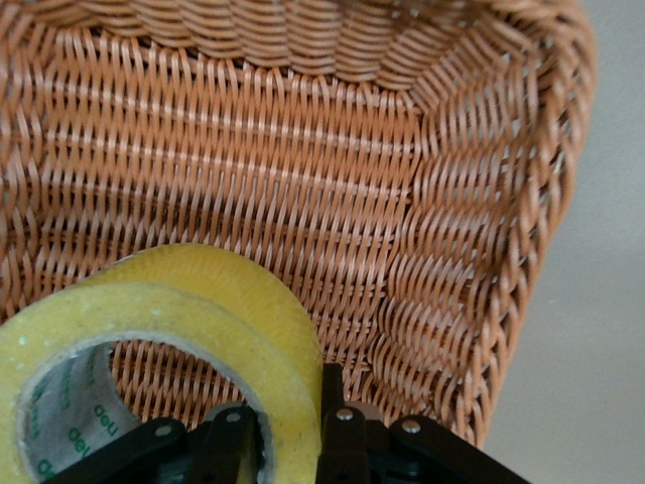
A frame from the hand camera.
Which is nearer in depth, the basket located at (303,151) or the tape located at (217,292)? the tape
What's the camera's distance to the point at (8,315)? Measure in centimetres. 18.1 centimetres
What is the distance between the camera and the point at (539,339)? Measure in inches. 8.4 inches
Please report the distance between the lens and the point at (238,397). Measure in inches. 8.3 inches
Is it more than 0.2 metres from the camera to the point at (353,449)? no
